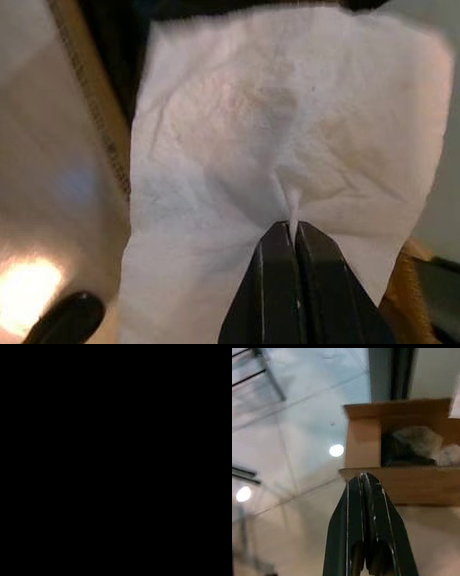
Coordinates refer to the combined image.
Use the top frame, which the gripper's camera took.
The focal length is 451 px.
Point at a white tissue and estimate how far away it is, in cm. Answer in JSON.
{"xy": [277, 150], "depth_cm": 11.4}
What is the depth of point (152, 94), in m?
0.122
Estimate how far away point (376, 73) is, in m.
0.110
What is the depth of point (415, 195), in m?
0.117
